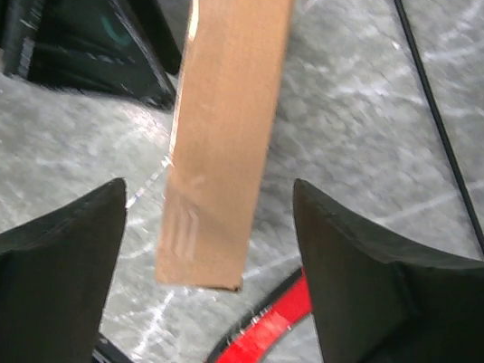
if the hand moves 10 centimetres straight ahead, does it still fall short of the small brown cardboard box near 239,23 No
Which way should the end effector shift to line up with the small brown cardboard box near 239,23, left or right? From what I can see, right.
